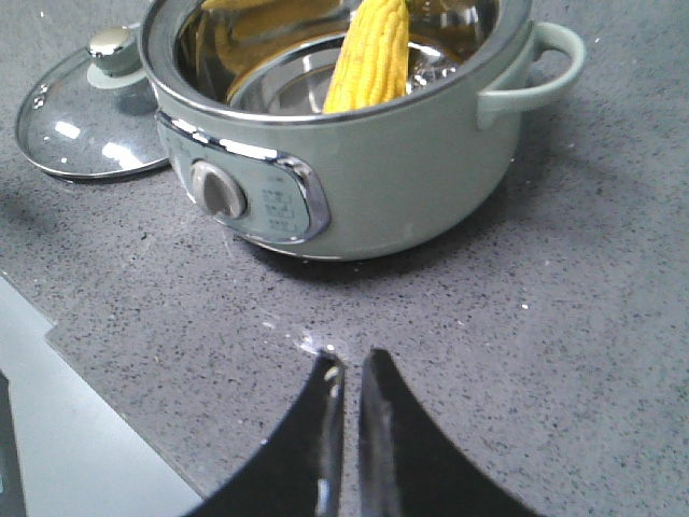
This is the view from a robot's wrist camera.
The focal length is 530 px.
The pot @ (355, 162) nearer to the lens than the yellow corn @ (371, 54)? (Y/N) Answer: Y.
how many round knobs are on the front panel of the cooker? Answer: just one
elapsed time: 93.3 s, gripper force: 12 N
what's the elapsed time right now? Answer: 93.3 s
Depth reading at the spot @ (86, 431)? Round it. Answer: Roughly 31 cm.
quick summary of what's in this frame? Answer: A pale green pot with a yellow ear of corn inside sits on a speckled grey counter, with a glass lid beside it and dark gripper fingers at the bottom.
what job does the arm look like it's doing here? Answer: It seems to be putting corn into the pot or taking it out.
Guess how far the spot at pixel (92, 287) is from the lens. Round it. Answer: Roughly 38 cm.
